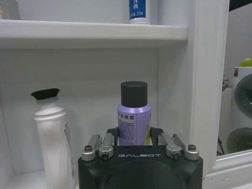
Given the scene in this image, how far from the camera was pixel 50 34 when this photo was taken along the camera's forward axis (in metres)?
0.159

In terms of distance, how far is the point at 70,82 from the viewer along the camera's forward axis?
25.8cm

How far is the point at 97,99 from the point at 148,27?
5.82 inches

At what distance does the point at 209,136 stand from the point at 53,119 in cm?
20.8

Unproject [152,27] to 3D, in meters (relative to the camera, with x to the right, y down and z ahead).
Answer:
(0.032, -0.085, 0.189)

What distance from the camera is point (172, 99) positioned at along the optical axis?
251 mm

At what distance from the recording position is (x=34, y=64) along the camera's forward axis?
237mm

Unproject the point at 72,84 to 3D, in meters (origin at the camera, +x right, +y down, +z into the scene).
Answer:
(-0.093, -0.020, 0.259)

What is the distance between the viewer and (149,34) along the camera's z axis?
0.619ft

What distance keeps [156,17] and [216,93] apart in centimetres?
16.0

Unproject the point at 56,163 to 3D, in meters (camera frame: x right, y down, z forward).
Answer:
(-0.092, 0.087, 0.198)

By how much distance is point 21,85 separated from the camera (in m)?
0.238

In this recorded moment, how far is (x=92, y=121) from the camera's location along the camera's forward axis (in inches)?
11.05

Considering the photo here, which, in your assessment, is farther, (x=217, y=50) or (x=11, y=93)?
(x=11, y=93)

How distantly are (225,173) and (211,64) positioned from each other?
0.162 metres

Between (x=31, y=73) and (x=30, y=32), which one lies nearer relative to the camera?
(x=30, y=32)

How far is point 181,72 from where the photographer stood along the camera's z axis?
0.718 ft

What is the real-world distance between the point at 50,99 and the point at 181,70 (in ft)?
0.597

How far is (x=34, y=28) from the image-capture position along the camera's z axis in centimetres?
15.5

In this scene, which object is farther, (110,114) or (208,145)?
(110,114)

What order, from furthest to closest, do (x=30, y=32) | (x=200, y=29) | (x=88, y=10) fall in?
(x=88, y=10) → (x=200, y=29) → (x=30, y=32)

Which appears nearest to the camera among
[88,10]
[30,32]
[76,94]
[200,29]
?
[30,32]

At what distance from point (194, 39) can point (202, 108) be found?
87 millimetres
